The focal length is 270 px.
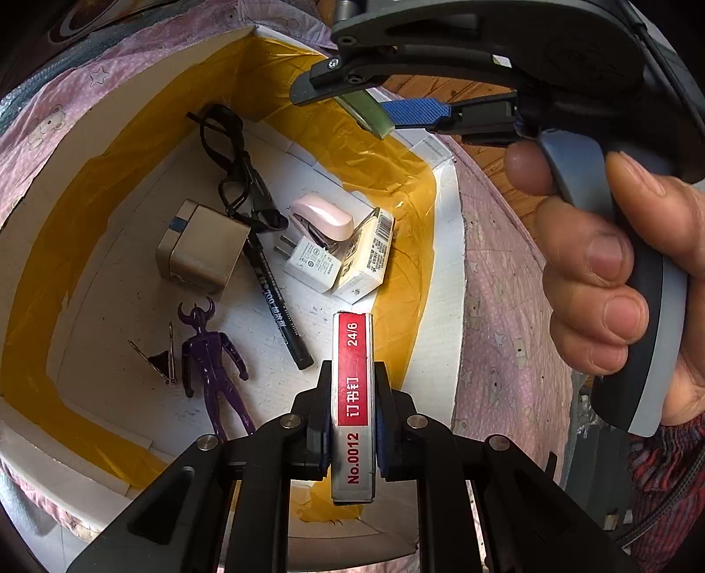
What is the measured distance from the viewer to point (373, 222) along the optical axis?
0.23m

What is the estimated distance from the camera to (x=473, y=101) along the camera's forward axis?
10.3 centimetres

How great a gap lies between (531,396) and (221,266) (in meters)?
0.58

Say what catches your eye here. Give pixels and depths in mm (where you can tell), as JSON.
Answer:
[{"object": "pink stapler", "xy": [322, 216], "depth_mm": 220}, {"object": "black marker", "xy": [277, 304], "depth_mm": 202}, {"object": "white container", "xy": [445, 246], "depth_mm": 183}, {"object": "black cable", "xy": [228, 158]}, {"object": "binder clip", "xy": [160, 359], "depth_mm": 130}, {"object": "tan box", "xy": [202, 246], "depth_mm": 146}]

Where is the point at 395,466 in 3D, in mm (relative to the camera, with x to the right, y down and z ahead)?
(12, 47, 65)

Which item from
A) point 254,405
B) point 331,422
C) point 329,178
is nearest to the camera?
point 331,422

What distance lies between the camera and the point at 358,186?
0.930 feet

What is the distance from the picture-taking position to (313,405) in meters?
0.09

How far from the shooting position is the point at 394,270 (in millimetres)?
229

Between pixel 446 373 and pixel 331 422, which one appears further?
pixel 446 373

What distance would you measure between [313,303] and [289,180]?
0.427 feet

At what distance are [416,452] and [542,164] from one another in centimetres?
9.8

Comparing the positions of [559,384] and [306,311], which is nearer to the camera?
[306,311]

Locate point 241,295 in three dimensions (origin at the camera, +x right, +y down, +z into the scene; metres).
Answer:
(-0.087, -0.003, 0.200)

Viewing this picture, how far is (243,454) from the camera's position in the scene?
6.7cm

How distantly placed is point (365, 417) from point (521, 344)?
0.49m

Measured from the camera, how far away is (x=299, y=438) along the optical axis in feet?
0.24

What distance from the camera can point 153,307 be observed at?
157 mm
